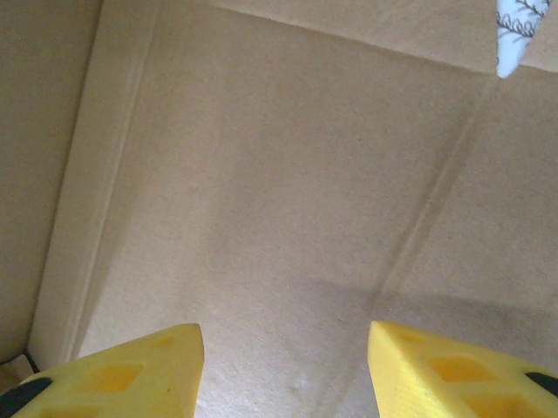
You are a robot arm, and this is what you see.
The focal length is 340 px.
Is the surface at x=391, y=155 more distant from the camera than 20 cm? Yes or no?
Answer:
No
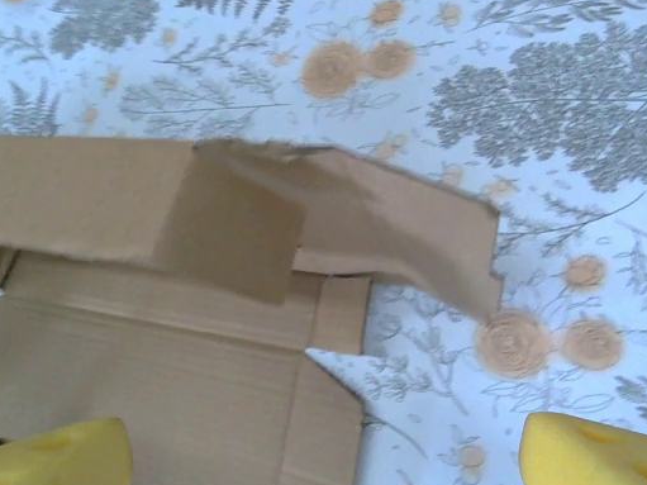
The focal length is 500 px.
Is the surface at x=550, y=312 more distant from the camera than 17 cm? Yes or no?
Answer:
Yes
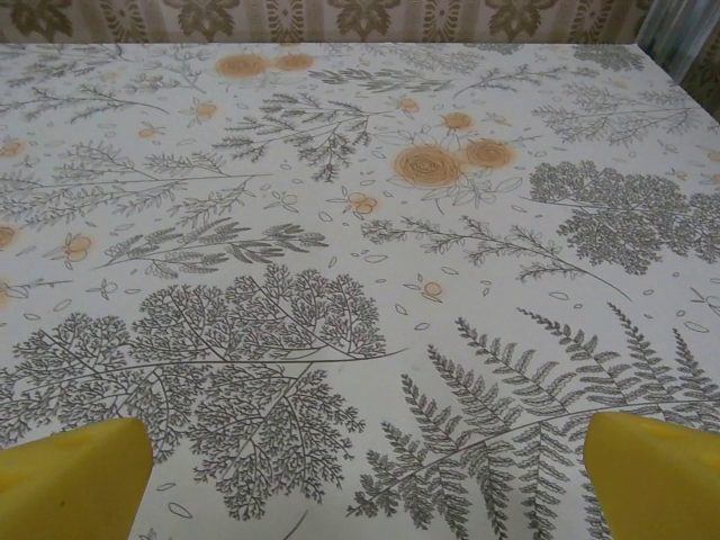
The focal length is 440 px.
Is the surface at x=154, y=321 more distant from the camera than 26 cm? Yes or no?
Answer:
No
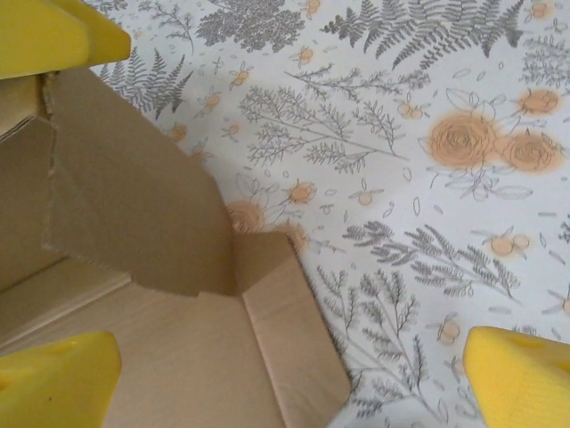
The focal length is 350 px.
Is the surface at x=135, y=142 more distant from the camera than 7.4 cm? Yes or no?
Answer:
Yes
